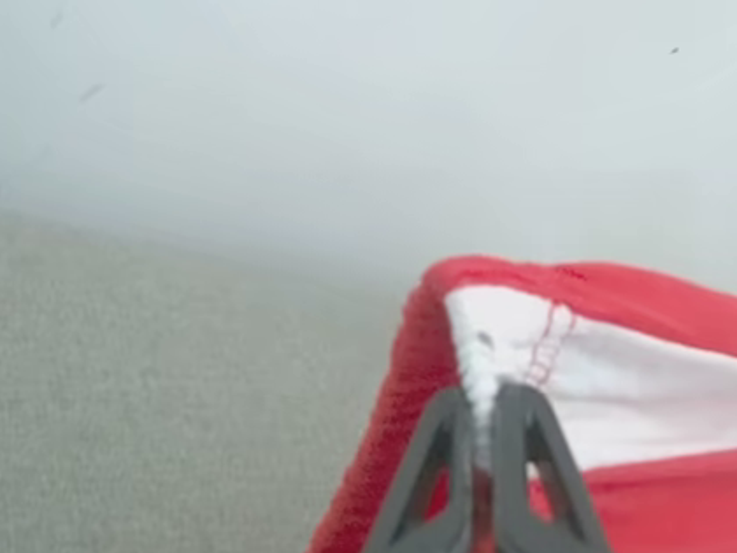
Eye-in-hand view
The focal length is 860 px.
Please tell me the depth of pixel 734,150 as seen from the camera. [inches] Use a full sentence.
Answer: Pixel 734,150 sits 31.8 in from the camera.
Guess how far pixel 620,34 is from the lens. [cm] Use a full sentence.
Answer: Seen from the camera, pixel 620,34 lies at a depth of 67.1 cm.
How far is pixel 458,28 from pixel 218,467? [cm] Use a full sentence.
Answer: Taking depth into account, pixel 458,28 and pixel 218,467 are 38.2 cm apart.
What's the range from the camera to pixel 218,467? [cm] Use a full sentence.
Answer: The camera sees pixel 218,467 at a depth of 36.7 cm.
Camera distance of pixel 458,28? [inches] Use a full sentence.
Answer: Pixel 458,28 is at a depth of 24.4 in.
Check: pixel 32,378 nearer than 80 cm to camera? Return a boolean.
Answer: true
